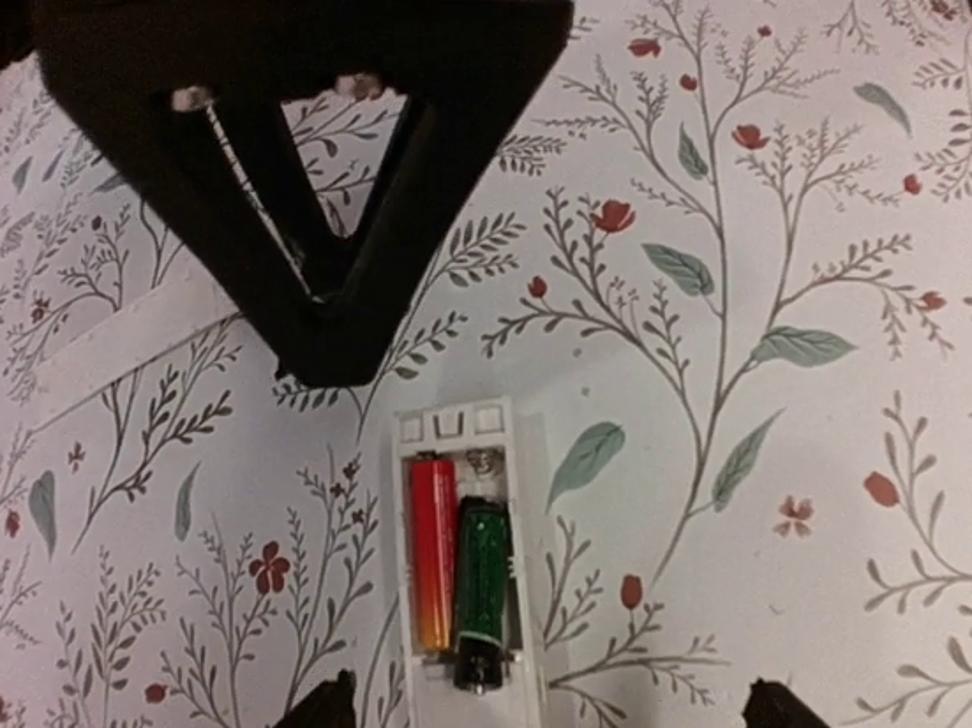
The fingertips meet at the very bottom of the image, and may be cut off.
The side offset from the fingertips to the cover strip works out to 154 millimeters left.
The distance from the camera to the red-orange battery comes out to 128 millimeters.
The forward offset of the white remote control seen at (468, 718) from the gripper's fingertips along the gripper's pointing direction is 14 millimeters.
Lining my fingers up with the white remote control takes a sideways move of 17 millimeters left.
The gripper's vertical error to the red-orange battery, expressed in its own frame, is 4 millimeters up.
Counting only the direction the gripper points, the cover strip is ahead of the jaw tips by 112 millimeters.
